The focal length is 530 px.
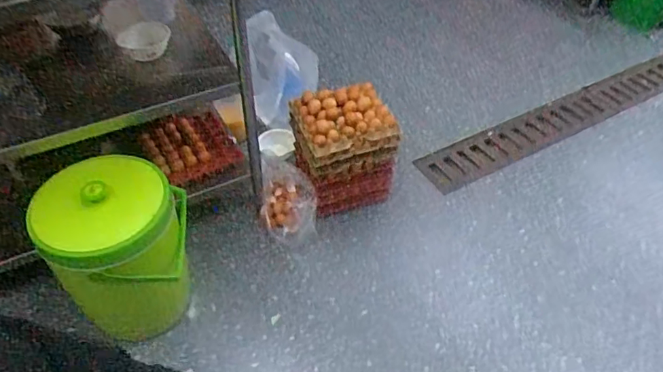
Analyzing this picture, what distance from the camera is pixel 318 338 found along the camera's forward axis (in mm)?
1512

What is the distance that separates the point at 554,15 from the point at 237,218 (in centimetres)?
179.6

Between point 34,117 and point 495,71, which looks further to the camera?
point 495,71

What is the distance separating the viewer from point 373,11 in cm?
234.6

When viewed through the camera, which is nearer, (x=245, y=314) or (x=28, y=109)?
(x=28, y=109)

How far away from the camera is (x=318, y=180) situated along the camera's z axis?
1.668 meters

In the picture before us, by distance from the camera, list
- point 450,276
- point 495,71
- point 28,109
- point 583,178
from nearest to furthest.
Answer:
1. point 28,109
2. point 450,276
3. point 583,178
4. point 495,71

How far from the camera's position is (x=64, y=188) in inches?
47.42

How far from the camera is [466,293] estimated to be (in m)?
1.635

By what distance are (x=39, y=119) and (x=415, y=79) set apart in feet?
5.238

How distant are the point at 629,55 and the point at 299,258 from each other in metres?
1.898

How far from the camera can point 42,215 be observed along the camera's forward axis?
118.9 centimetres

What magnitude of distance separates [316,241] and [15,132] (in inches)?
34.81

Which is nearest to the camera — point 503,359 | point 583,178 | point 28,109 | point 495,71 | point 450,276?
point 28,109

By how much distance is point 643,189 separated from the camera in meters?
1.894

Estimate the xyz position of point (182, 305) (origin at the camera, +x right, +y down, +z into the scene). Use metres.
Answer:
(-0.402, 0.321, 1.431)

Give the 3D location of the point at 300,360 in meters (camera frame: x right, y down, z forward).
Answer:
(-0.084, 0.473, 1.442)

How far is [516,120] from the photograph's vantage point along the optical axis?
6.959ft

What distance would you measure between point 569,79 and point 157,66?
1.954m

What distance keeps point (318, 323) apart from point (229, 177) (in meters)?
0.526

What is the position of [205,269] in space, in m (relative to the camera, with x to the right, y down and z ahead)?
(-0.396, 0.262, 1.668)

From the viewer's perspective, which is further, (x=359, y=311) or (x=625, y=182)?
(x=625, y=182)

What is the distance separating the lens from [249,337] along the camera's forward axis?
1465mm
